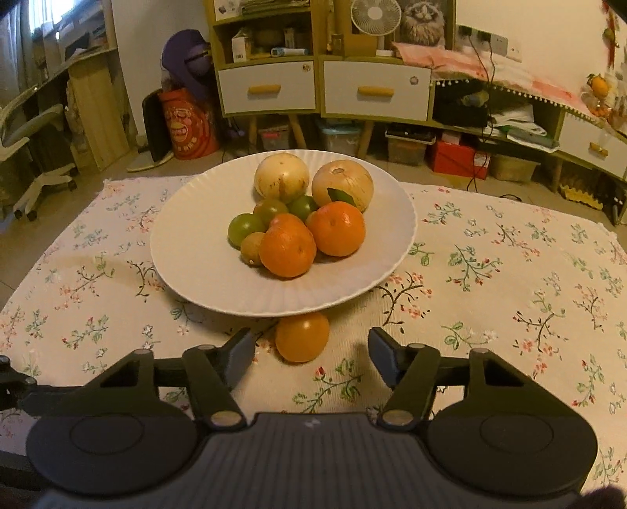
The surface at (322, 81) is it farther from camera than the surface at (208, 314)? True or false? True
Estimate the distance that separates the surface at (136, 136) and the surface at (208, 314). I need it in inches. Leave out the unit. 69.0
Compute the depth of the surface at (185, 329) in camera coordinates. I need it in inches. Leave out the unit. 7.7
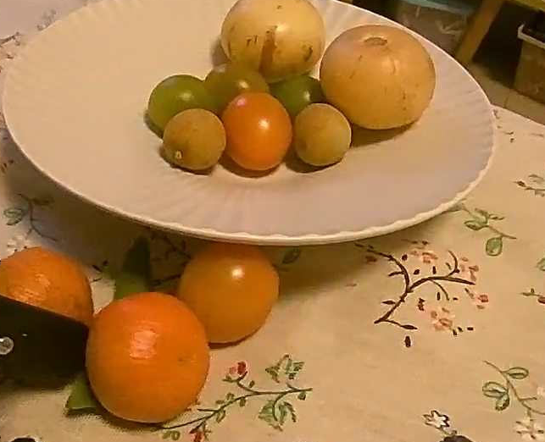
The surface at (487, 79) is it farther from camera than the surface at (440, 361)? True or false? True
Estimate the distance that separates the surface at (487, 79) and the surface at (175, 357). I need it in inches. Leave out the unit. 42.1
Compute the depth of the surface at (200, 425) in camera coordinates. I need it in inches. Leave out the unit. 7.1
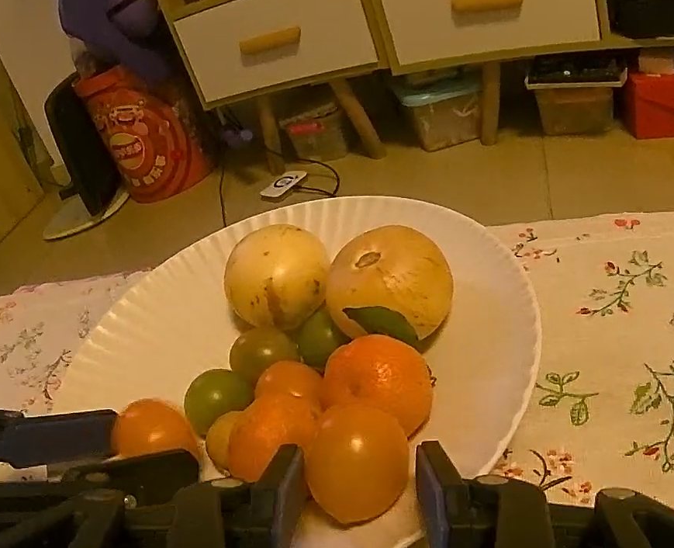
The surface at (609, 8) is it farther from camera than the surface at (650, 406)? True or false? True
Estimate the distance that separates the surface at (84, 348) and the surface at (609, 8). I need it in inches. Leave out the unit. 36.9
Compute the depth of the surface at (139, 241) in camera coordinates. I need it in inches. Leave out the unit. 47.2
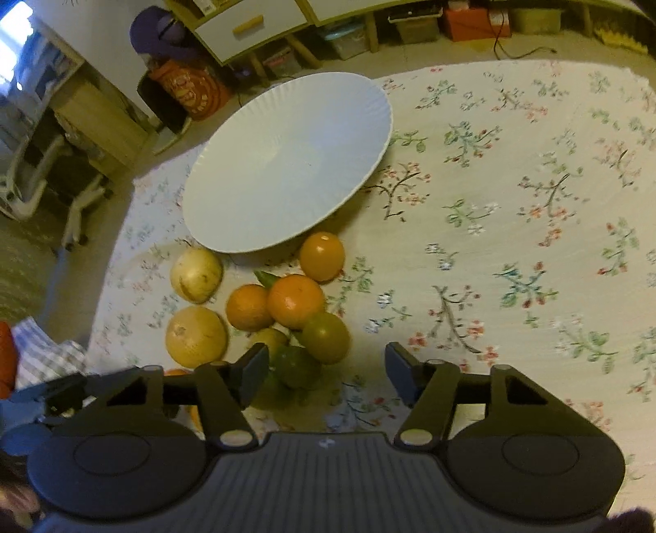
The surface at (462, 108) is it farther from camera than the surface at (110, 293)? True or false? False
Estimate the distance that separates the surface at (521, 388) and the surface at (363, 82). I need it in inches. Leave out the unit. 10.5
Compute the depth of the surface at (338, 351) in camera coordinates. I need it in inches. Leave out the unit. 7.1
